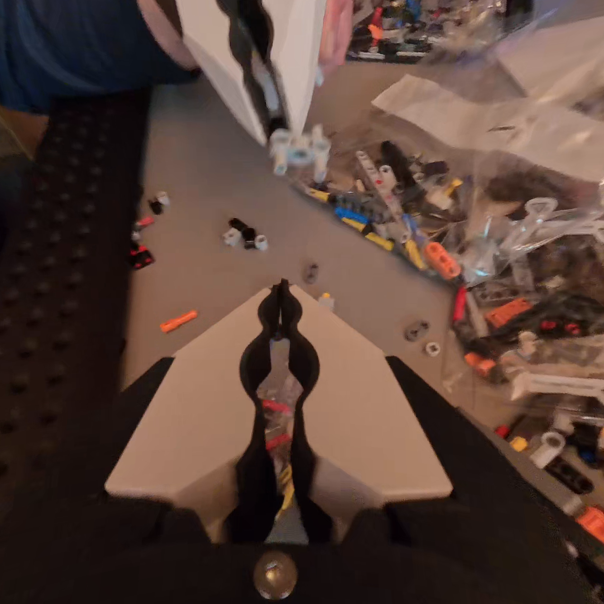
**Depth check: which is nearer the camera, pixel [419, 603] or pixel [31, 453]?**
pixel [419, 603]

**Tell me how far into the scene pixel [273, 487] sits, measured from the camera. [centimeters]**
17.5

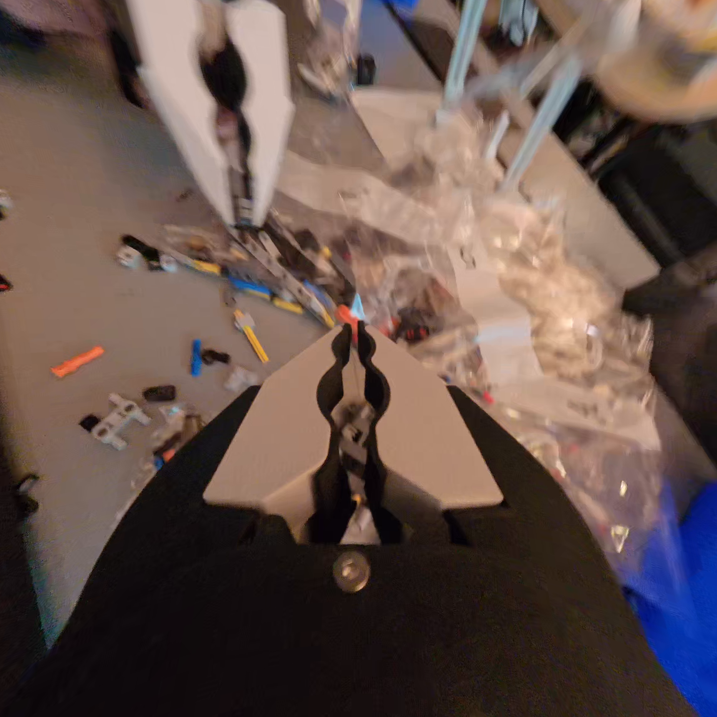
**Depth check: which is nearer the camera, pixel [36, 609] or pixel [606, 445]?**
pixel [36, 609]

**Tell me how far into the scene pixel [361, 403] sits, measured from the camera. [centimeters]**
20.4

